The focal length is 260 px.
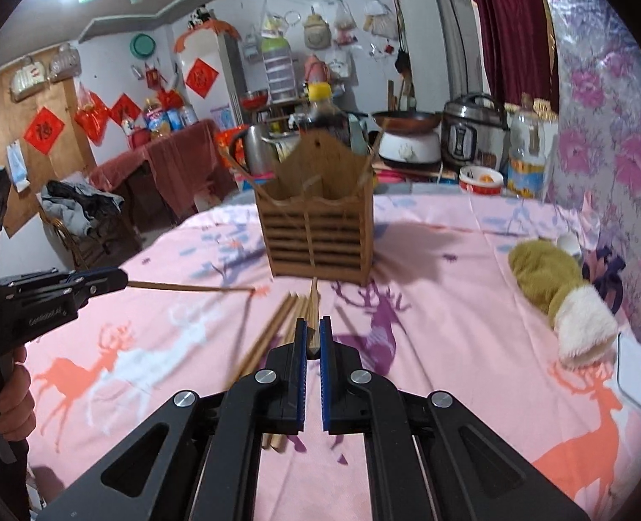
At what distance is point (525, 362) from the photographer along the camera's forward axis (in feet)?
0.607

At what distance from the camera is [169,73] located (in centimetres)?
201.3

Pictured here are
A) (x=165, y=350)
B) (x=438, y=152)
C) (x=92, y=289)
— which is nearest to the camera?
(x=92, y=289)

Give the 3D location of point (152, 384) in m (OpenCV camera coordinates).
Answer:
(-0.185, 0.138, 0.219)

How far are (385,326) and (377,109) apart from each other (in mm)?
2327

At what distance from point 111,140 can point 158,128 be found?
3.161ft

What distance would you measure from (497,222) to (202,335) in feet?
1.781

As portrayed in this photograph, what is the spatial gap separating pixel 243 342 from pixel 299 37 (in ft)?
8.317

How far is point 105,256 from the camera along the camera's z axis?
1.725 m

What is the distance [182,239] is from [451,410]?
622 mm

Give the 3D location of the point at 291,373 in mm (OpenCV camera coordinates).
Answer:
(-9, 37, 79)

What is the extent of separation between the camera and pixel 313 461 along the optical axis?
0.156 meters

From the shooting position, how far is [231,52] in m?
1.790

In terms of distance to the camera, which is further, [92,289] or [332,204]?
[332,204]

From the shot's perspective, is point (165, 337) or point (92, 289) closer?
point (92, 289)

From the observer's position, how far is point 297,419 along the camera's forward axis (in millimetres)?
63

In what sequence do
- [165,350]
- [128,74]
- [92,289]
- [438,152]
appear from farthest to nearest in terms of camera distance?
1. [128,74]
2. [438,152]
3. [165,350]
4. [92,289]

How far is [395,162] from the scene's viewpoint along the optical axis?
812 millimetres

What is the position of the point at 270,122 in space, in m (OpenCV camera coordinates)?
(-0.423, -1.188, 1.996)

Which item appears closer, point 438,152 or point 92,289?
point 92,289

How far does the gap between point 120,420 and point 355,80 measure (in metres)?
2.531

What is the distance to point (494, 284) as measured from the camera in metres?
0.290

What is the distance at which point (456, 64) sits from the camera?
139.9cm
